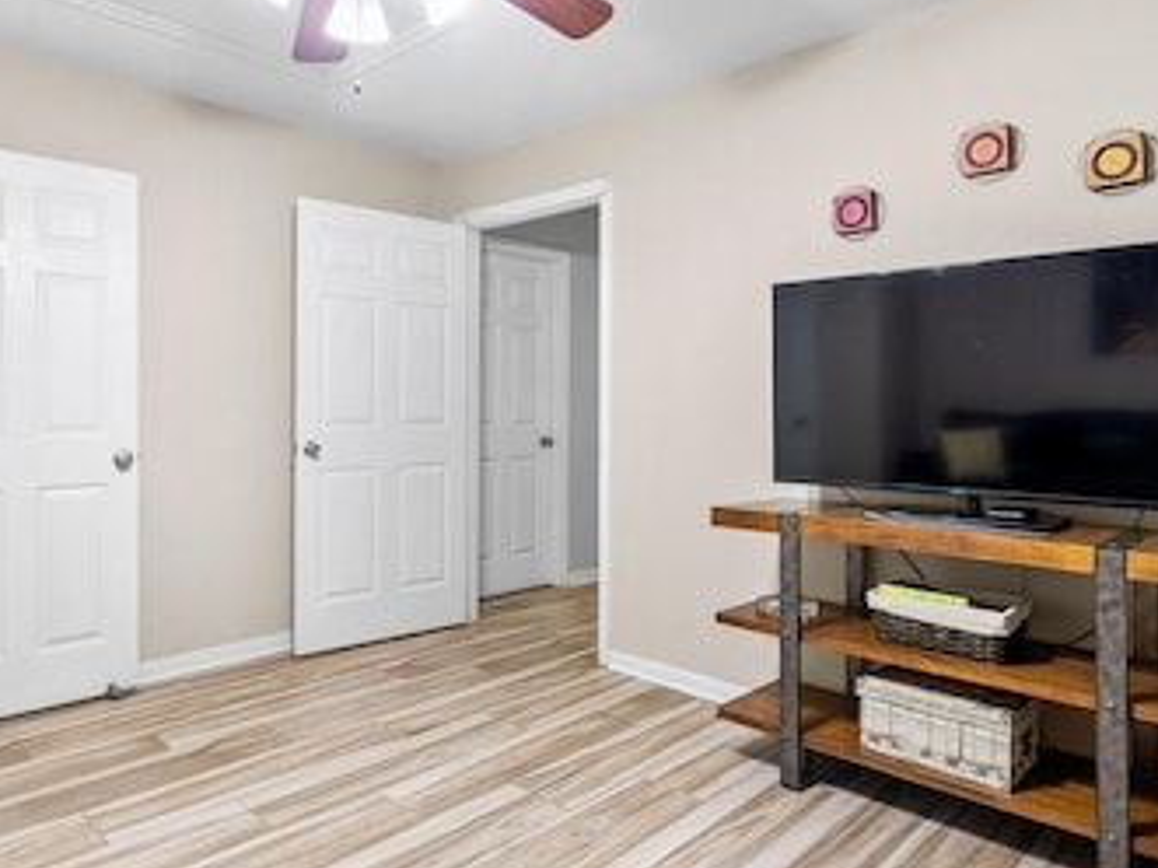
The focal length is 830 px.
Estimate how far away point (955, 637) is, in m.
2.158
